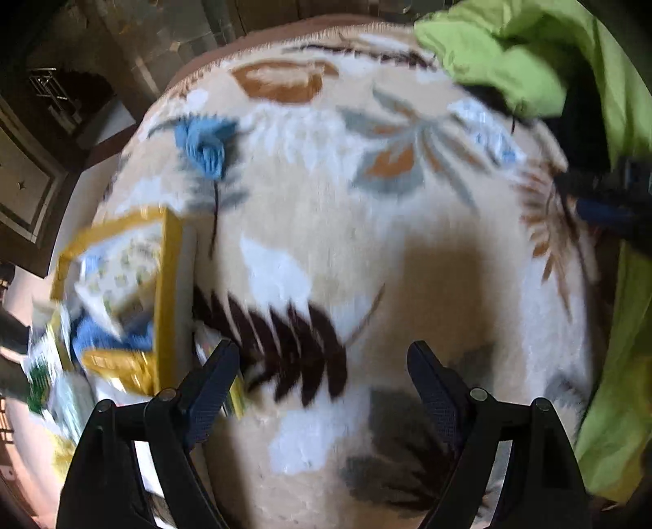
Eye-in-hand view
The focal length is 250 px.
Is the yellow-rimmed box @ (167, 285) set back farther from the camera than the crumpled blue cloth @ (203, 150)?
Options: Yes | No

No

For this image, determine the depth of the small packet @ (236, 400).
Options: 8.8 cm | 12.5 cm

12.5 cm

Which is farther out, pixel (221, 328) or pixel (434, 360)?
Options: pixel (221, 328) | pixel (434, 360)

pixel (221, 328)

What is the distance between the yellow-rimmed box @ (167, 285) and pixel (318, 405), measured point to point?
Options: 11.4 cm | 6.5 cm

11.4 cm

Distance from the crumpled blue cloth @ (203, 150) to the leaf-patterned blanket @ (326, 227)?
Options: 11.9 cm | 8.3 cm

11.9 cm

I need to know if the leaf-patterned blanket @ (326, 227) is closer than 40 cm to the camera.
Options: No | Yes

Yes

Range to pixel (309, 186)?
Options: 33.7 cm | 65.3 cm | 17.4 cm | 9.0 cm

17.4 cm

